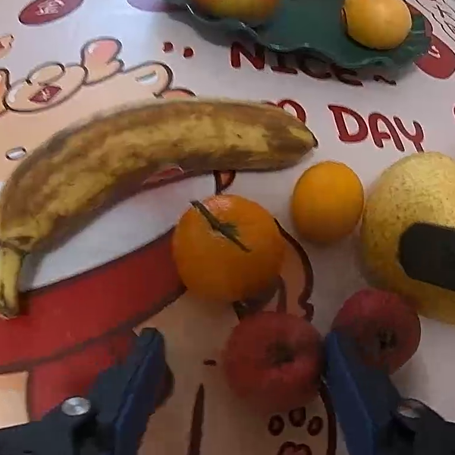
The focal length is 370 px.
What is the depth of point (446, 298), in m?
0.122
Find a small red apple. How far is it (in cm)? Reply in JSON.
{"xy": [272, 360], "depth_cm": 10.8}
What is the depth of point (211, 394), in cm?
12.6
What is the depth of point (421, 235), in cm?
10.8
